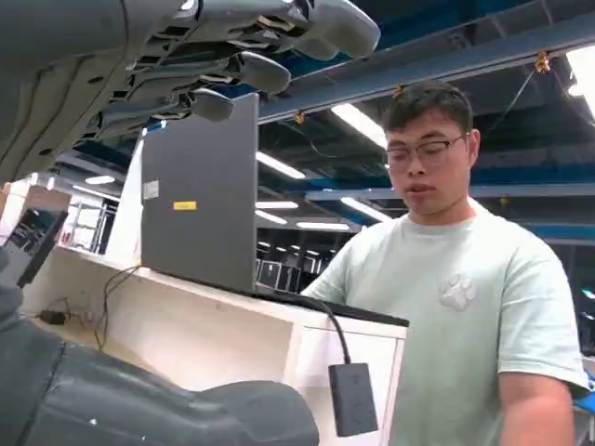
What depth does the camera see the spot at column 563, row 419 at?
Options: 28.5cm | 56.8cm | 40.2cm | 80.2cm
56.8cm
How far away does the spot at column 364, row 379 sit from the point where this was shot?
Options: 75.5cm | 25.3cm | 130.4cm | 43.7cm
43.7cm
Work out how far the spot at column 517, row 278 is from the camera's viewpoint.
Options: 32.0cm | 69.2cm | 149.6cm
69.2cm
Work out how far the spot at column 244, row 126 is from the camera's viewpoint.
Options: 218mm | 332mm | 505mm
505mm
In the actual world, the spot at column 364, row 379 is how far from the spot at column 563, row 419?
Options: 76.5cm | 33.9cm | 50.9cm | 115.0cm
33.9cm
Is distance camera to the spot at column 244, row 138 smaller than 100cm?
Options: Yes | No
Yes
